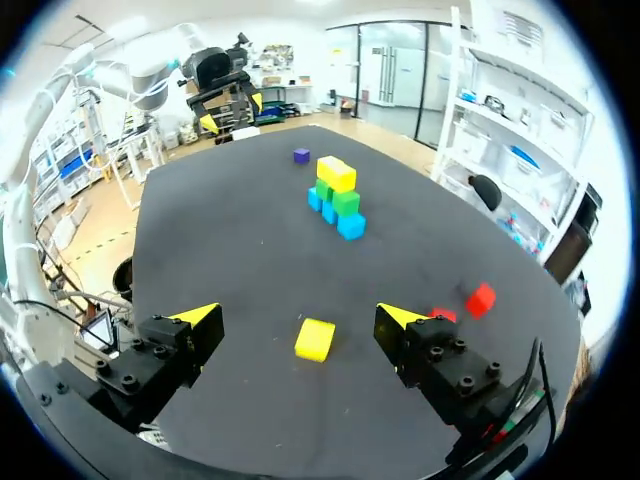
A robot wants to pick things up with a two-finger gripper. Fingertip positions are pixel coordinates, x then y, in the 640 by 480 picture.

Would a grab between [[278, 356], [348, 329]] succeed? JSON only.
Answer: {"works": true}

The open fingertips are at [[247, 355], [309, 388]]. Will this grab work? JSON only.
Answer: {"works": false, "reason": "misses"}

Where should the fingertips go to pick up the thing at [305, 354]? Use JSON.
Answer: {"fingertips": [[290, 337], [339, 349]]}

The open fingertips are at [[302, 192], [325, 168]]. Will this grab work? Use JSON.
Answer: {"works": false, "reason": "slips"}

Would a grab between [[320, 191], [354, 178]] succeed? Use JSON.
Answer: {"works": true}

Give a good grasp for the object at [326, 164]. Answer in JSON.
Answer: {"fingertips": [[309, 185], [358, 181]]}

